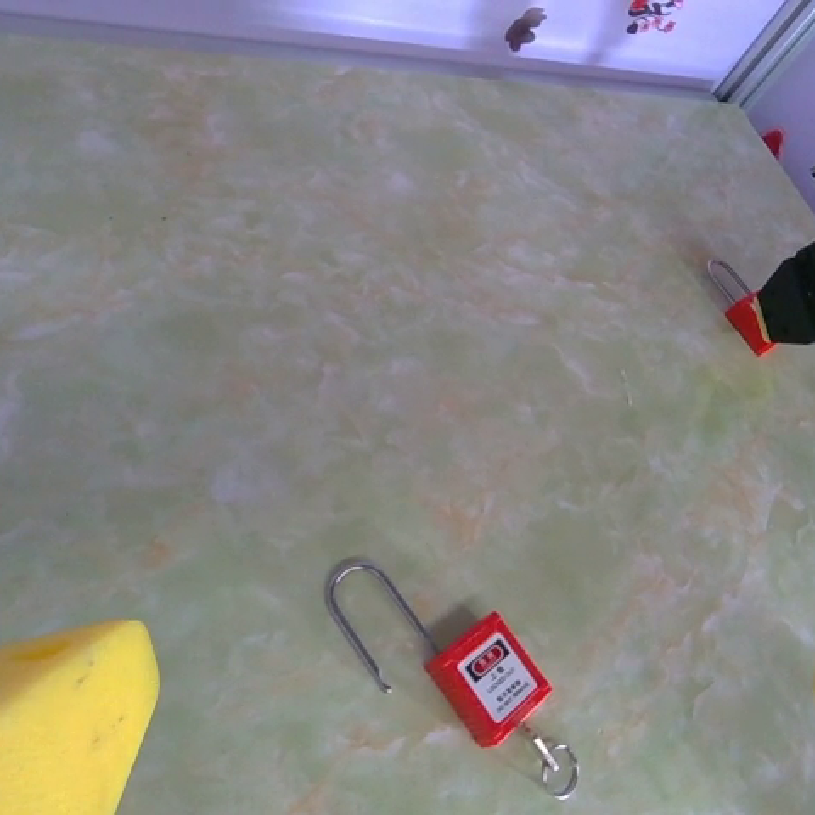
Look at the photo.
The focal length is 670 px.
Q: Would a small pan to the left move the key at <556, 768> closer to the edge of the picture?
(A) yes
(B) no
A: (A)
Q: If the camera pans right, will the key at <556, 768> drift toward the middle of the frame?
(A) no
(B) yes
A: (B)
